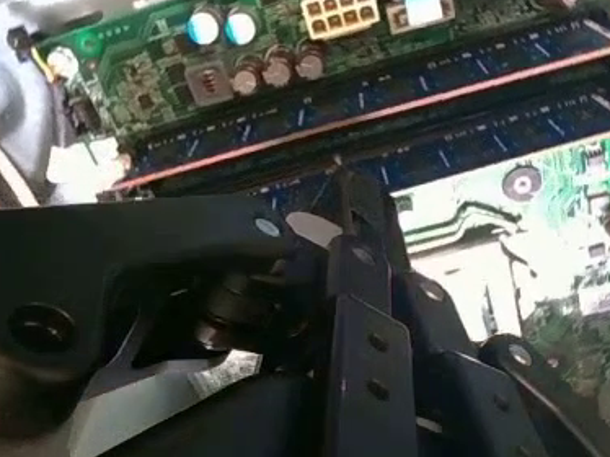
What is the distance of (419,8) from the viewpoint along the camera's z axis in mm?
152

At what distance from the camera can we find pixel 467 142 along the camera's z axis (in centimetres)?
17.0

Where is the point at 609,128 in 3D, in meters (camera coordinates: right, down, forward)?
(0.076, -0.025, 0.156)

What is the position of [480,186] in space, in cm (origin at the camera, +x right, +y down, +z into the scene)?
(5.4, -1.3, 19.8)

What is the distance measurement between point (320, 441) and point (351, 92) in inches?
4.56

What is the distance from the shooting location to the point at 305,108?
6.66 inches

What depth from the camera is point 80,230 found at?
0.087m

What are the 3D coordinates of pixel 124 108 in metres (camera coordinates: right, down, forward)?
(-0.052, -0.035, 0.190)

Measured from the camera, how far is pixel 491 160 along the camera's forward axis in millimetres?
162

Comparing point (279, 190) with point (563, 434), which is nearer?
point (563, 434)

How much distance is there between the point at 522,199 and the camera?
0.654 ft

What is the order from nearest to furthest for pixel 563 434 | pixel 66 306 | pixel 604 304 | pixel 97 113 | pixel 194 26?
pixel 66 306
pixel 563 434
pixel 194 26
pixel 97 113
pixel 604 304

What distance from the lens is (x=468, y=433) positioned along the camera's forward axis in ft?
0.274

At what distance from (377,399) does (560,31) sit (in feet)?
0.409

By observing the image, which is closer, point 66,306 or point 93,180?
point 66,306

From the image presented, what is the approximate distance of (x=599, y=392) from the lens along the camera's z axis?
0.237m

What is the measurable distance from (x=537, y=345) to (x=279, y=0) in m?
0.146

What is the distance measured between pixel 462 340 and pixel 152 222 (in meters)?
0.054

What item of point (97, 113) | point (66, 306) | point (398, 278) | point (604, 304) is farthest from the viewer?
point (604, 304)

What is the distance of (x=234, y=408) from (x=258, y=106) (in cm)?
11.5

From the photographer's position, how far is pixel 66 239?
8.4 cm

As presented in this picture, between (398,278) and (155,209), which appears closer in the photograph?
(155,209)
